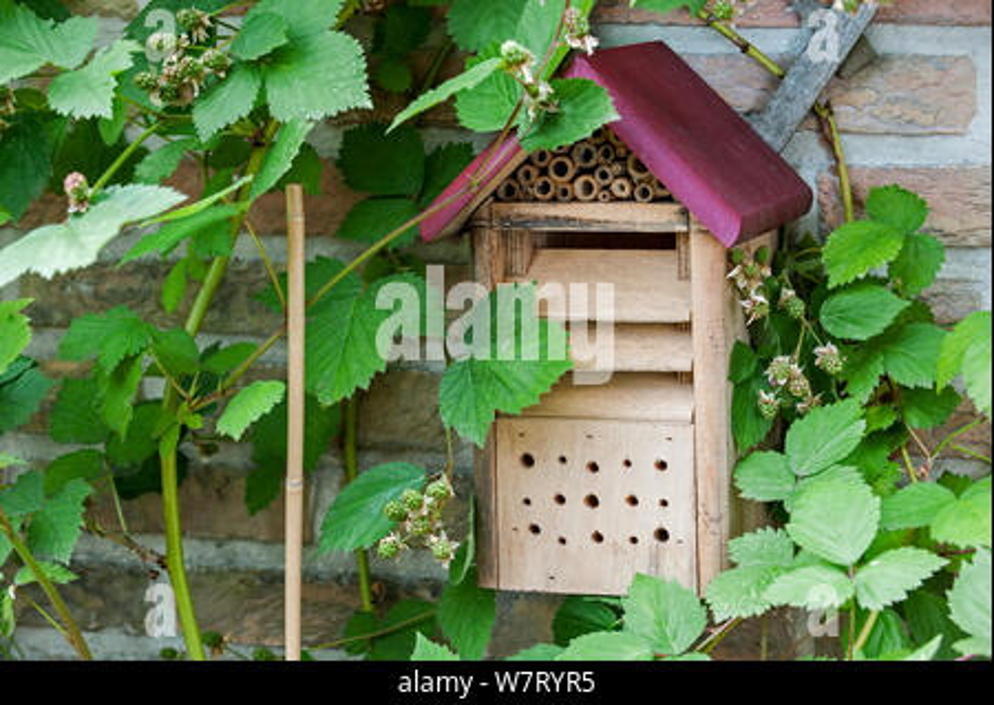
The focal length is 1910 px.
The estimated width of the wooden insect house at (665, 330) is 16.8 cm.
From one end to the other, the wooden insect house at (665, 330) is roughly 28.3 cm.
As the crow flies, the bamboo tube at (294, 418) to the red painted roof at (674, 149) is 23.9 cm.
